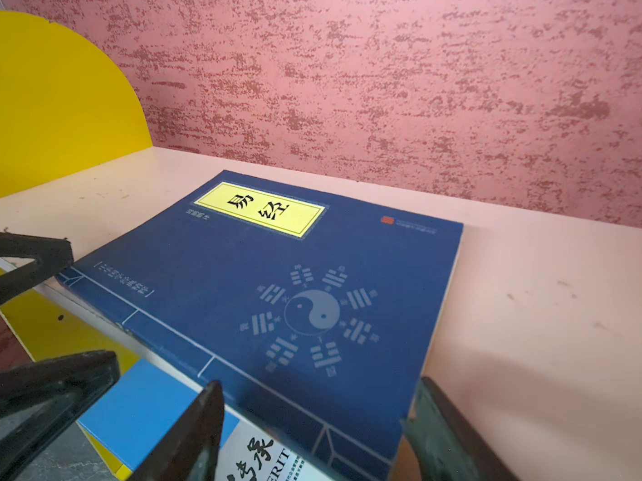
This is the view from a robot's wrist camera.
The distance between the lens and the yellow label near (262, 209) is 20.2 centimetres.
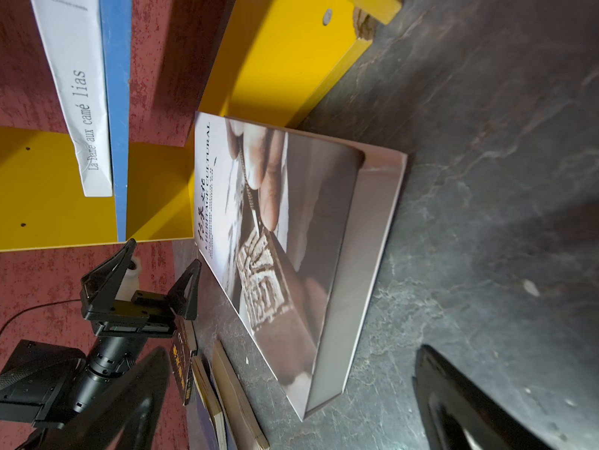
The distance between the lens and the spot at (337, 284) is 14.4 centimetres.
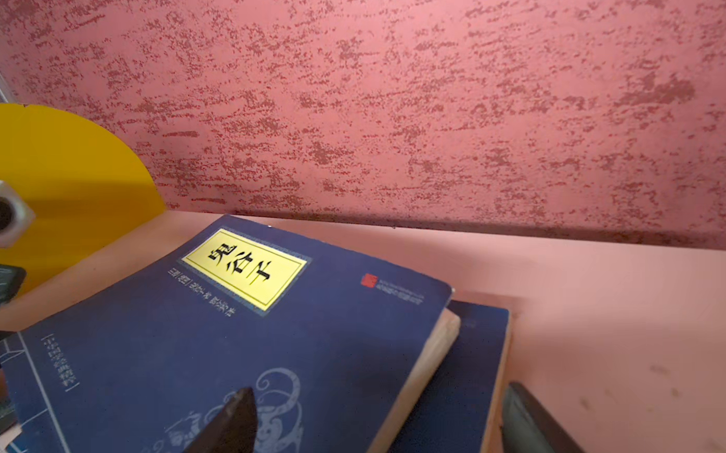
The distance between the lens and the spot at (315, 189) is 39.2 centimetres.
